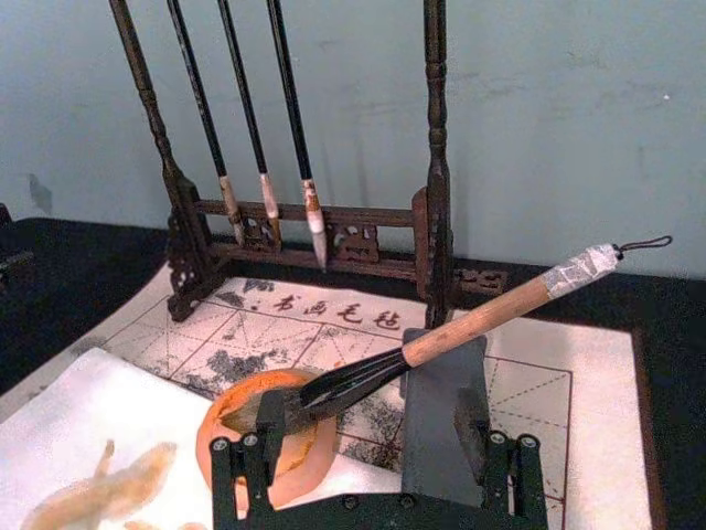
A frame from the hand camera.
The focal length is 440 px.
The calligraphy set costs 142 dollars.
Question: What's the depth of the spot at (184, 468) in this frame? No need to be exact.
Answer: Estimated at 28 cm.

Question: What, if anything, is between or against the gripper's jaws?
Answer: A large brush, by its dark part

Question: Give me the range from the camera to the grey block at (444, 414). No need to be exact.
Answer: It's roughly 22 cm from the lens.

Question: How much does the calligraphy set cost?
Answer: The calligraphy set costs 142 dollars.

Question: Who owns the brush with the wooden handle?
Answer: Can't tell from the photo

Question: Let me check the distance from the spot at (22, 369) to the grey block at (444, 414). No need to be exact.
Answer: ~40 cm

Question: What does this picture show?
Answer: A black gripper is at a large wooden-handled brush resting over an orange bowl, on a table with a calligraphy mat, white paper and a dark stand of hanging brushes.

